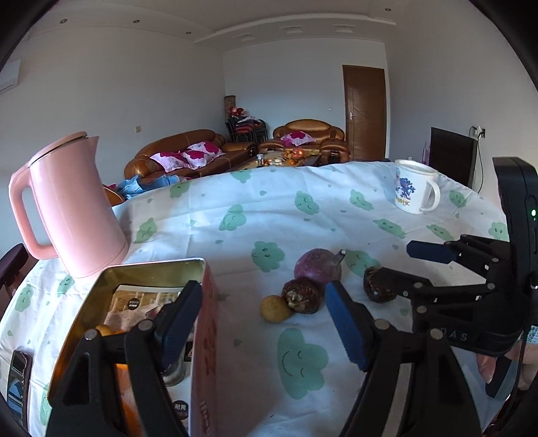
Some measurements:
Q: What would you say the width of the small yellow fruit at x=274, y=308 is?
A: 2.7 cm
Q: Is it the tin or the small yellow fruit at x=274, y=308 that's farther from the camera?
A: The tin
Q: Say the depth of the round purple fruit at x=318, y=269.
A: 19.1 cm
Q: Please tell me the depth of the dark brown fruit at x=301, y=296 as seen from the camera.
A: 17.6 cm
